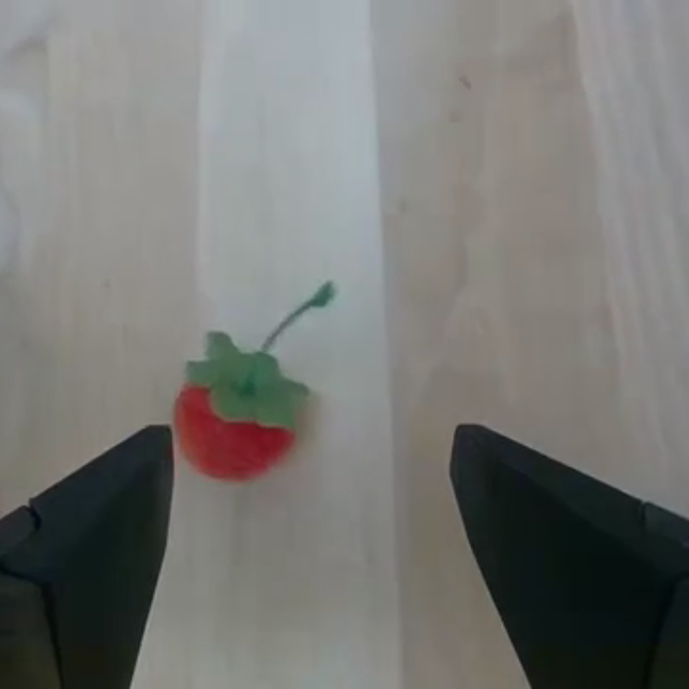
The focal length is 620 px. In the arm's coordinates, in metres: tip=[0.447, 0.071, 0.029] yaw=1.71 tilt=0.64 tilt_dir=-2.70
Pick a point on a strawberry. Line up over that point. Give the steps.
Strawberry: pixel (242, 400)
Where the gripper would land: (337, 469)
Offset right in the picture ≈ -0.019 m
Offset up in the picture ≈ 0.015 m
Picture right, in the arm's axes = (cos(yaw), sin(yaw)) = (cos(1.71), sin(1.71)) = (-0.139, 0.990)
Picture up, in the arm's axes = (-sin(yaw), cos(yaw)) = (-0.990, -0.139)
Move = offset right × picture right + offset up × picture up = -0.019 × (-0.139, 0.990) + 0.015 × (-0.990, -0.139) = (-0.012, -0.021) m
Target = tip + move = (0.447, 0.071) + (-0.012, -0.021) = (0.435, 0.050) m
Distance to move = √((-0.012)² + (-0.021)²) = 0.024 m
Lined up before moving (within 0.02 m)? 0.024 ≥ 0.02, so no
